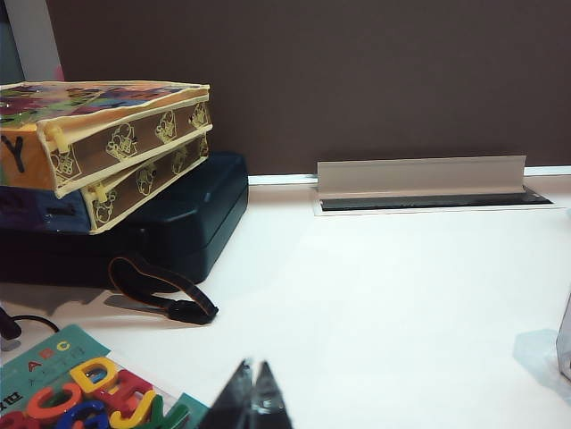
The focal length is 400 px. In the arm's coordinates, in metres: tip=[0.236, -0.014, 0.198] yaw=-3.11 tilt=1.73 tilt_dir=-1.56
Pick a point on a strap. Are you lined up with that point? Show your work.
Strap: at (199, 312)
Where the gripper would land if it went straight down: below the picture
Offset right in the picture ≈ -0.094 m
Offset up in the picture ≈ 0.271 m
Picture right, in the arm's axes = (cos(yaw), sin(yaw)) = (cos(-3.11), sin(-3.11)) = (-1.000, -0.032)
Picture up, in the arm's axes = (-sin(yaw), cos(yaw)) = (0.032, -1.000)
Move = offset right × picture right + offset up × picture up = -0.094 × (-1.000, -0.032) + 0.271 × (0.032, -1.000) = (0.103, -0.268) m
Target = tip + move = (0.236, -0.014) + (0.103, -0.268) = (0.339, -0.282) m
Length of the move = √(0.103² + (-0.268)²) = 0.287 m
Lined up (within 0.02 m)? 0.287 ≥ 0.02, so no
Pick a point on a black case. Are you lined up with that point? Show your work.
Black case: at (181, 231)
Where the gripper would land if it went straight down: below the picture
Offset right in the picture ≈ -0.114 m
Offset up in the picture ≈ 0.319 m
Picture right, in the arm's axes = (cos(yaw), sin(yaw)) = (cos(-3.11), sin(-3.11)) = (-1.000, -0.032)
Picture up, in the arm's axes = (-sin(yaw), cos(yaw)) = (0.032, -1.000)
Move = offset right × picture right + offset up × picture up = -0.114 × (-1.000, -0.032) + 0.319 × (0.032, -1.000) = (0.124, -0.315) m
Target = tip + move = (0.236, -0.014) + (0.124, -0.315) = (0.360, -0.329) m
Length of the move = √(0.124² + (-0.315)²) = 0.339 m
Lined up (within 0.02 m)? 0.339 ≥ 0.02, so no
